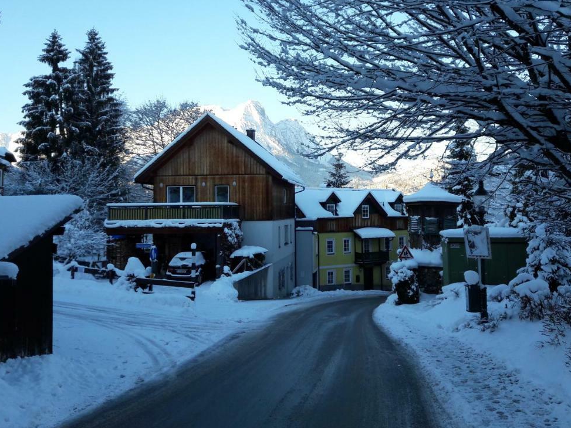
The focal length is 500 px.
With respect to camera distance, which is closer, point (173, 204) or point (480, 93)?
point (480, 93)

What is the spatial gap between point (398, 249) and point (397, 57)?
4845 cm

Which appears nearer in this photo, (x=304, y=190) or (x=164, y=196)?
(x=164, y=196)

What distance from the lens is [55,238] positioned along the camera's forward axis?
2699cm

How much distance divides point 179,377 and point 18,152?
36.6 m

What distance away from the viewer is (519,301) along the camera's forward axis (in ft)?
34.7

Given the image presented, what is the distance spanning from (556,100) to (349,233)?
4284 cm

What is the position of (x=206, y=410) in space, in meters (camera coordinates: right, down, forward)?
(-1.09, 2.71, 7.02)

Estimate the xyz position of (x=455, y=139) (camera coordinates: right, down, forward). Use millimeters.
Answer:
(2390, -1043, 6932)

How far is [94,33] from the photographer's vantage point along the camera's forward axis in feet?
150

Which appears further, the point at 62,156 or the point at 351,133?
the point at 62,156

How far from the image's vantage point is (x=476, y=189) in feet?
36.8

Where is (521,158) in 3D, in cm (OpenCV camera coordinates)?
(336, -80, 701)

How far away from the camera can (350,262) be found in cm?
4913

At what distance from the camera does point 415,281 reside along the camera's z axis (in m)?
24.9

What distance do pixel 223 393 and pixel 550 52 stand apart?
255 inches

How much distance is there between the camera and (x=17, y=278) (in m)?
9.01

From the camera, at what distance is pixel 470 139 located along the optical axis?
708 cm

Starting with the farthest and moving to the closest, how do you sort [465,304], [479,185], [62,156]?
1. [62,156]
2. [465,304]
3. [479,185]

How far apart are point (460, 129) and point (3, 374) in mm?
8096

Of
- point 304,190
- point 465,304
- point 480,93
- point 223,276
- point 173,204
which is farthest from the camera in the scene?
point 304,190

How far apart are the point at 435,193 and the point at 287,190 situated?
12.0m

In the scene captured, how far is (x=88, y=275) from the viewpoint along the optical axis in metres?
23.8
